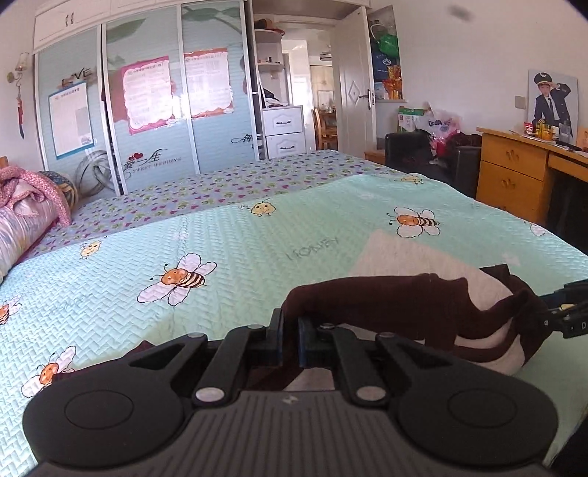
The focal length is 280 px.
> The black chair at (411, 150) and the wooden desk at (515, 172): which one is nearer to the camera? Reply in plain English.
The wooden desk is the nearer one.
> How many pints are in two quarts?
Four pints
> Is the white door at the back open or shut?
The white door is open.
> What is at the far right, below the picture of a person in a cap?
It is a wooden desk with drawers.
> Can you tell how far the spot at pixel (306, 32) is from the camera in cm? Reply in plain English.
Close to 241 cm.
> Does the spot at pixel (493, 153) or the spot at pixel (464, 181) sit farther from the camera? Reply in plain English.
I'd go with the spot at pixel (464, 181).
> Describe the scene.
This is a bedroom with a large bed under a pale green cover printed with bees. Dark brown and pale pink fabric lies on the bed near a black gripper. Behind it are a wardrobe with papers stuck on its doors, a doorway and a wooden desk.
